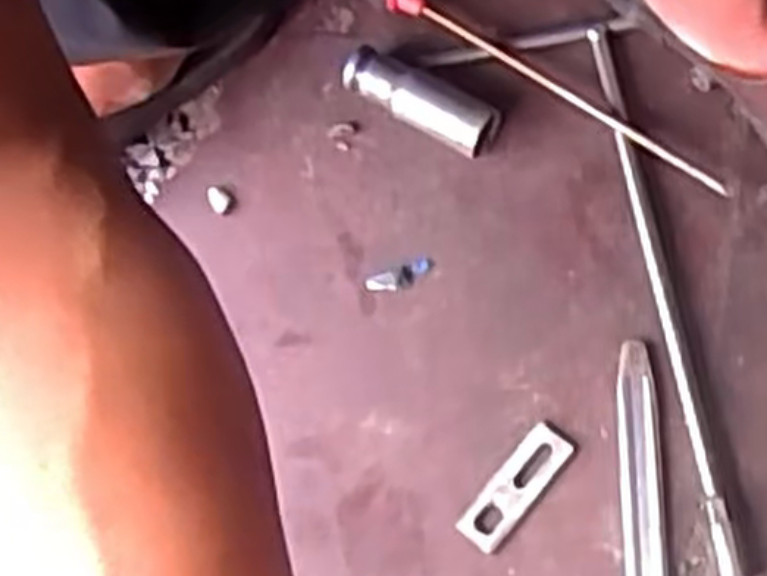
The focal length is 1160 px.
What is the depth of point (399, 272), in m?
0.56
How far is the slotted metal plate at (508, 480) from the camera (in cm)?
53.6
